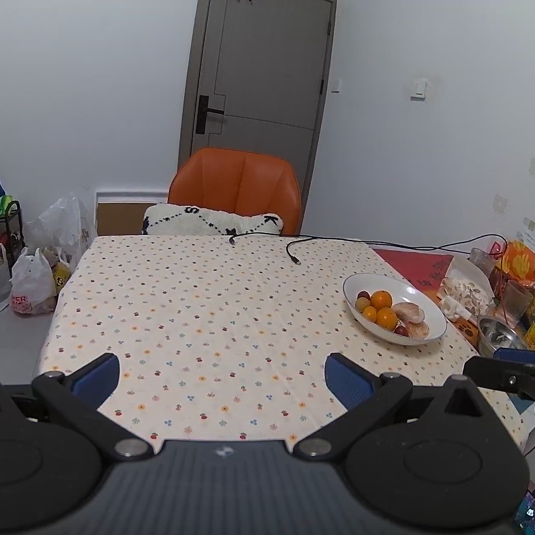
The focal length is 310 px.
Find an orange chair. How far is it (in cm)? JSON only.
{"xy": [235, 190], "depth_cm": 113.2}
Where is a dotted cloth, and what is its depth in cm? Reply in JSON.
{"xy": [210, 303], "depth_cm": 49.0}
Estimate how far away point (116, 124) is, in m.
1.552
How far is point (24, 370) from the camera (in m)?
1.171
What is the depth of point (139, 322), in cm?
42.4
